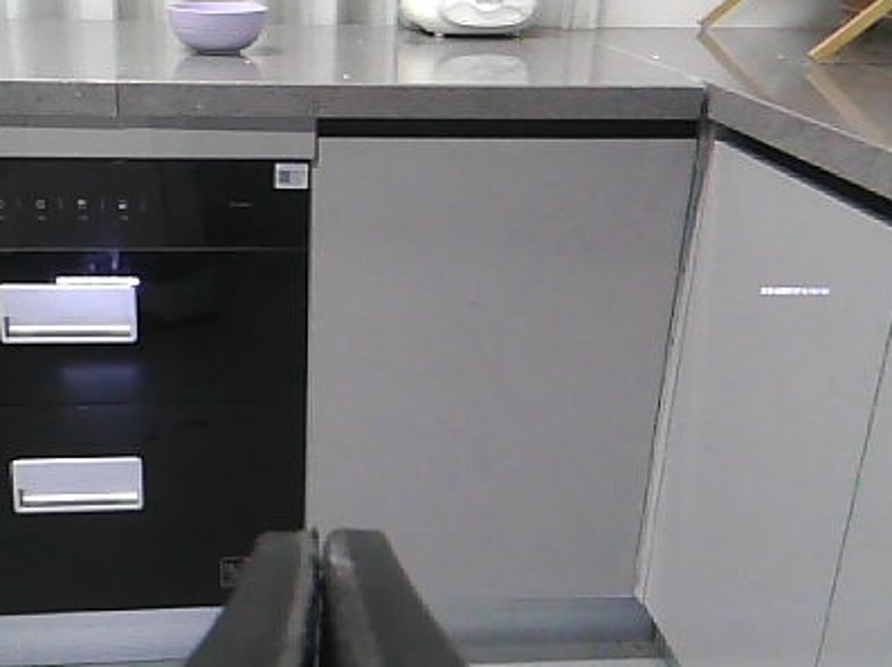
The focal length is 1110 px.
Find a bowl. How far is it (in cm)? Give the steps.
Position in the image: (207, 23)
Endpoints: (171, 28), (261, 28)
Apparent size = 261 - 171 = 90 px
Actual size ≈ 11.6 cm
Depth = focal length · actual size / apparent size = 1110 · 11.6 / 90 = 143.1 cm
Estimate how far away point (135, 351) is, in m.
1.387
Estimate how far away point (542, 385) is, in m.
1.447
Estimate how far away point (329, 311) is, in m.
1.384
